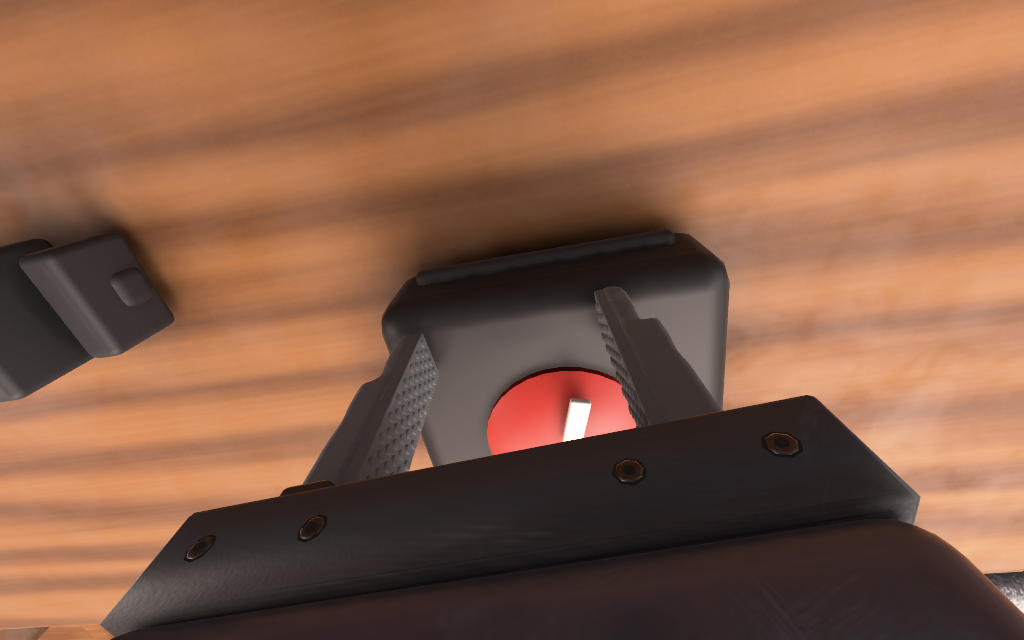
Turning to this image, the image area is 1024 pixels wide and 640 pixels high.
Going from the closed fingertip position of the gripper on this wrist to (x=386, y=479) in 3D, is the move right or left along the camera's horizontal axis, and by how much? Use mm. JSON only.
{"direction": "left", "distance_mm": 22}

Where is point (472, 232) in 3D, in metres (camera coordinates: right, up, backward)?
(-0.019, 0.041, -0.191)

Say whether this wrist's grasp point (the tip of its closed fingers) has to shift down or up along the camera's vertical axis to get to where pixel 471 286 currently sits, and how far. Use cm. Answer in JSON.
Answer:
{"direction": "up", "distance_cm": 1.9}

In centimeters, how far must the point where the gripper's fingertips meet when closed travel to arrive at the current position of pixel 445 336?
2.7

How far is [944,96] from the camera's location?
0.515 ft

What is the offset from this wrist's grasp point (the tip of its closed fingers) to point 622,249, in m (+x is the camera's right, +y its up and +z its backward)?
(0.045, 0.034, -0.009)

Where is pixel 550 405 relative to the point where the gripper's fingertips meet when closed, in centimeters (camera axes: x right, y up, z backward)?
(1.5, -2.9, -0.6)

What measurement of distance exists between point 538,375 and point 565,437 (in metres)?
0.027

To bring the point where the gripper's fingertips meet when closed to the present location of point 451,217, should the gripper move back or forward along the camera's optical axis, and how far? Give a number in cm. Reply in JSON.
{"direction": "forward", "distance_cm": 3.2}

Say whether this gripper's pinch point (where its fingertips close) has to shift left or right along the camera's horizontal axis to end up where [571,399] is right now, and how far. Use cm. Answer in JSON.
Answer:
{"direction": "right", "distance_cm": 2.2}

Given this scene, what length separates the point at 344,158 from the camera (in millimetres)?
178

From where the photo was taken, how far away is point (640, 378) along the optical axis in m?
0.097

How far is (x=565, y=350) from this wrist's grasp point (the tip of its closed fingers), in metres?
0.022

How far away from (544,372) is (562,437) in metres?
0.027

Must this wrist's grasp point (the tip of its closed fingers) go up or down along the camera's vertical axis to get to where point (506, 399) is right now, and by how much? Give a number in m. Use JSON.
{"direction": "down", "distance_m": 0.027}

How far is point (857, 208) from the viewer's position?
17.8 cm

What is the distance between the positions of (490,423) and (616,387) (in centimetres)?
5.5

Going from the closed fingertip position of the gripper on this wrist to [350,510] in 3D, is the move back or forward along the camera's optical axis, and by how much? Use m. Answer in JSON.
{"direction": "back", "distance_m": 0.090}

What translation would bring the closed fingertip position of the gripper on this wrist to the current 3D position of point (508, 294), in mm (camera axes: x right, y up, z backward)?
(-2, 15, 0)

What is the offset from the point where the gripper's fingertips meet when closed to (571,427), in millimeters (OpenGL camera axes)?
(23, -37, -3)
